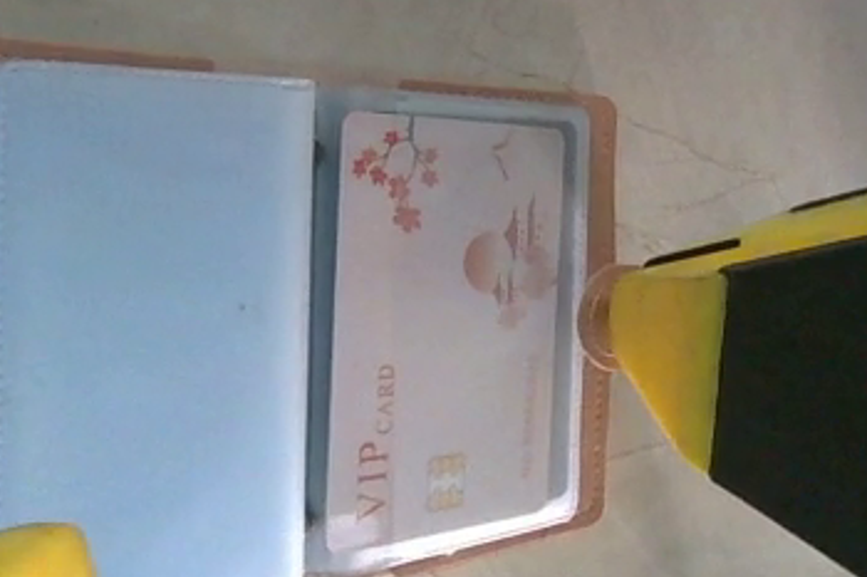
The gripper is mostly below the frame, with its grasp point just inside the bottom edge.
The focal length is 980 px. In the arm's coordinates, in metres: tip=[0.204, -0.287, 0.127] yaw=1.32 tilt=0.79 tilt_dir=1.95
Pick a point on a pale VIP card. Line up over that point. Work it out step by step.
Pale VIP card: at (452, 201)
Where the gripper would land: (197, 408)
Offset right in the picture: about 0.055 m
Offset up in the picture: about 0.034 m
Picture right, in the arm's axes = (cos(yaw), sin(yaw)) = (cos(1.32), sin(1.32)) = (0.248, 0.969)
Picture up, in the arm's axes = (-sin(yaw), cos(yaw)) = (-0.969, 0.248)
Move = offset right * picture right + offset up * picture up = 0.055 * (0.248, 0.969) + 0.034 * (-0.969, 0.248) = (-0.019, 0.062) m
New position = tip + move = (0.204, -0.287) + (-0.019, 0.062) = (0.185, -0.225) m
Length of the move = sqrt((-0.019)^2 + 0.062^2) = 0.065 m
Already lined up (within 0.02 m)? 0.065 >= 0.02, so no
